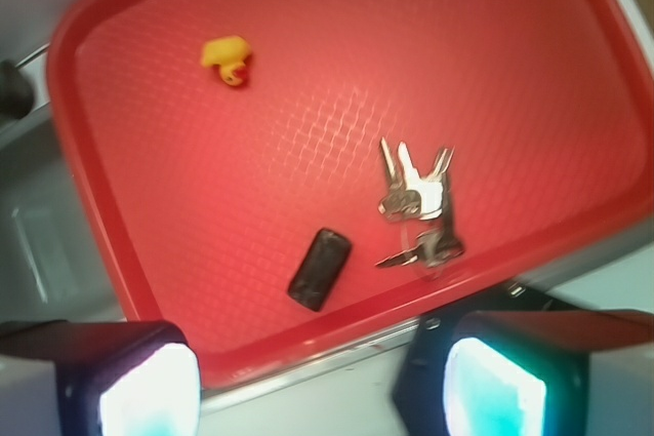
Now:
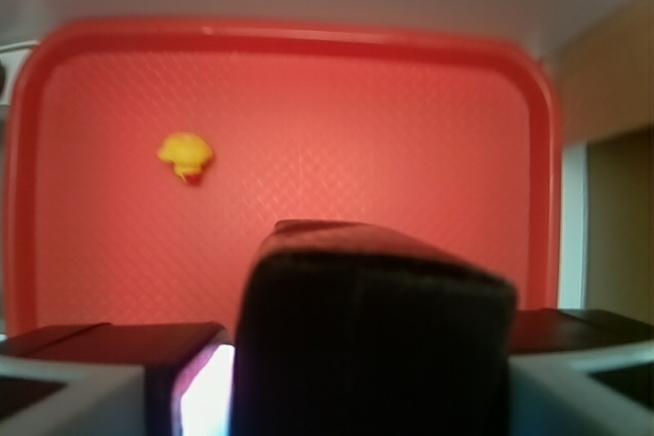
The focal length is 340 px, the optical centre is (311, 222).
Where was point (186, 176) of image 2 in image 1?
[234, 73]
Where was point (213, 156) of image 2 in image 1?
[253, 48]
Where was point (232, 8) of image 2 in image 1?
out of view
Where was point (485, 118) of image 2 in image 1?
out of view
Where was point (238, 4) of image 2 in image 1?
out of view
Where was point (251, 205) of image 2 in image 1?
[307, 81]
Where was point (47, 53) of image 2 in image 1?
[64, 38]
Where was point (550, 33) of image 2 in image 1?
out of view
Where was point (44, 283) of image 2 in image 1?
[146, 243]
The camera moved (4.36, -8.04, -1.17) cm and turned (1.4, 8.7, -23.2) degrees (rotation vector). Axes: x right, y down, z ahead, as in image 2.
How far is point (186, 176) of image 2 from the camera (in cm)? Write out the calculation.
Match in image 1: (234, 73)
Lens distortion: small
Without the rotation = (234, 73) rotated by (-1.4, -8.7, 23.2) degrees = (246, 49)
Shift in y = 49 - 176 = -127 px
Pixels from centre = 49 - 222 = -173 px
Depth = (focal length × move down - pixels from centre × move ahead) / shift = (340 × (-8.04) - (-173) × (-1.17)) / (-127) = (-2733.6 - 202.41) / (-127) = -2936.01 / (-127) = 23.1 cm
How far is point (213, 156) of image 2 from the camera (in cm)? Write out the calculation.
Match in image 1: (253, 48)
Lens distortion: small
Without the rotation = (253, 48) rotated by (-1.4, -8.7, 23.2) degrees = (274, 35)
Shift in y = 35 - 156 = -121 px
Pixels from centre = 35 - 222 = -187 px
Depth = (focal length × move down - pixels from centre × move ahead) / shift = (340 × (-8.04) - (-187) × (-1.17)) / (-121) = (-2733.6 - 218.79) / (-121) = -2952.39 / (-121) = 24.4 cm
